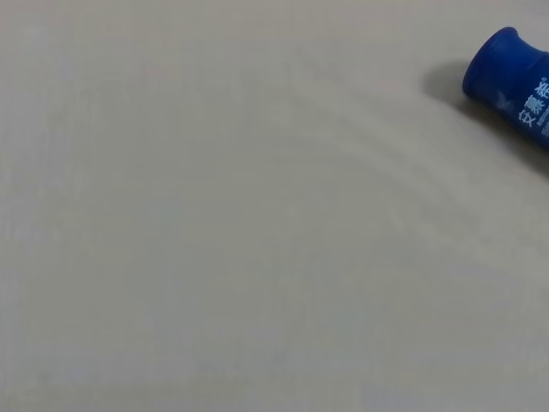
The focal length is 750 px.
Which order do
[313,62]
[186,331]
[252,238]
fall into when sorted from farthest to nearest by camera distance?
[313,62]
[252,238]
[186,331]

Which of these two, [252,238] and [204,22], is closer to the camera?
[252,238]

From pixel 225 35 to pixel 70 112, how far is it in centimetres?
12.4

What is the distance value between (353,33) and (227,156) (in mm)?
144

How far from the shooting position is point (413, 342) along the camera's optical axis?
40.2 centimetres

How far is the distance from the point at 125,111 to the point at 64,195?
0.074 m

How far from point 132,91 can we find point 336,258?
0.180 m

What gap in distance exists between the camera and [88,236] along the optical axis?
0.432 m

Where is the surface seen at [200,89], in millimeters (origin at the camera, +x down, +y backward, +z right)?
(-78, -504, -49)

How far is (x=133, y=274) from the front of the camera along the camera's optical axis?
0.419 m

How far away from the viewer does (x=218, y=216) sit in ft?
1.458

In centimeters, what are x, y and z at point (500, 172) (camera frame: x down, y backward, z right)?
(-2.1, -47.4, 14.1)

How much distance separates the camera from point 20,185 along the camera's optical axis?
17.74 inches

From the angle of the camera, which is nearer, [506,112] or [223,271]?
[223,271]

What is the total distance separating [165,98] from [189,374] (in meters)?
0.196

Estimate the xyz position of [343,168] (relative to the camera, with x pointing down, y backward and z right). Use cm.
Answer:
(-2.3, -47.0, 4.3)

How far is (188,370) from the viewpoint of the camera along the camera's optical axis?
0.387 m

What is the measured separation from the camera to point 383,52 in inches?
20.97

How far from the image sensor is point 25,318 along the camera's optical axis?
400 millimetres

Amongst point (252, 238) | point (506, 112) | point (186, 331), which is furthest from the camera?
point (506, 112)

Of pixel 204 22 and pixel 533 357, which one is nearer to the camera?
pixel 533 357

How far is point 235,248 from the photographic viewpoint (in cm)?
43.2

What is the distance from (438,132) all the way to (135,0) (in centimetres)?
23.8
